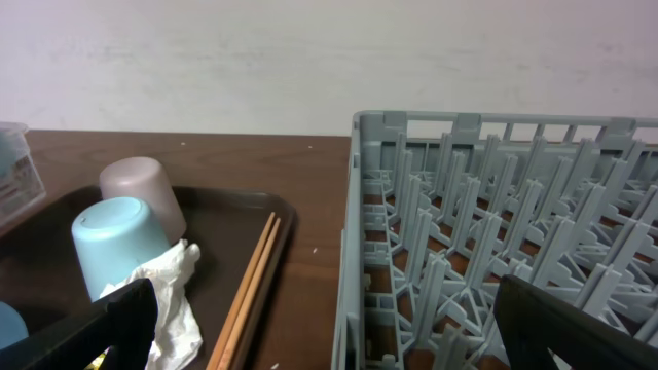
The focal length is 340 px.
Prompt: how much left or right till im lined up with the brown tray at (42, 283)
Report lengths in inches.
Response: 10.5 to the left

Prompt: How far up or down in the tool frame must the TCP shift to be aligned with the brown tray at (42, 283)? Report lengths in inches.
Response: 5.6 down

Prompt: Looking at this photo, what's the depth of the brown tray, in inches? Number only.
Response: 12.2

